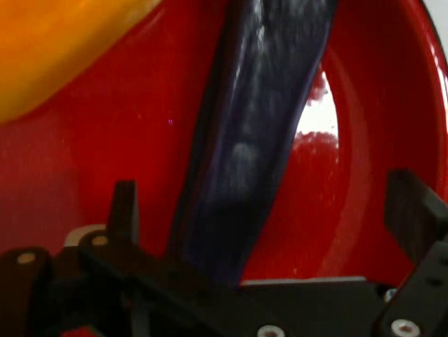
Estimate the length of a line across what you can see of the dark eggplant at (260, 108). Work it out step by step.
Real size ~ 3.9 cm
Opposite edges: (206, 92), (298, 119)
Size in pixels = sqrt((298 - 206)**2 + (119 - 92)**2) = 96 px
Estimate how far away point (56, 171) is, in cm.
23.6
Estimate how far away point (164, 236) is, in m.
0.24
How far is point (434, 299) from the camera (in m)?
0.10
